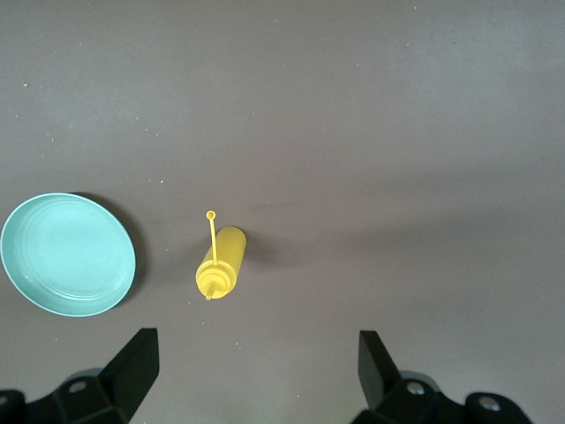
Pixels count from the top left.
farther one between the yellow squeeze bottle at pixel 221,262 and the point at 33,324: the point at 33,324
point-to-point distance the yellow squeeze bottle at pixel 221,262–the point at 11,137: 378 millimetres
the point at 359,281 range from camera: 551 millimetres
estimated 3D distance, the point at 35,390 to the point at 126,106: 525 millimetres
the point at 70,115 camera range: 484 millimetres
